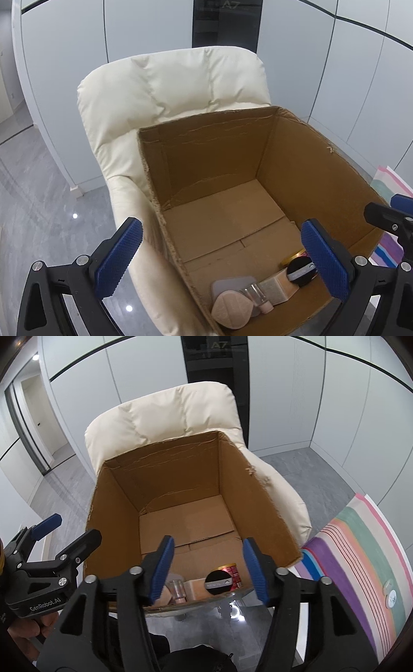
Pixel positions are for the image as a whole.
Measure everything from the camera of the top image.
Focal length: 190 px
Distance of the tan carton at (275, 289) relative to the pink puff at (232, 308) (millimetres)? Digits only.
79

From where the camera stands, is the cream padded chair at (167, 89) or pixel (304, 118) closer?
cream padded chair at (167, 89)

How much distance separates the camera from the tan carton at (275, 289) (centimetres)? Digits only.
25

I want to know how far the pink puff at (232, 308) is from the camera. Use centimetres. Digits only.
24

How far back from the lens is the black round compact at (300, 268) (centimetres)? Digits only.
27

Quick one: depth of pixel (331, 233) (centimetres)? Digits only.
30

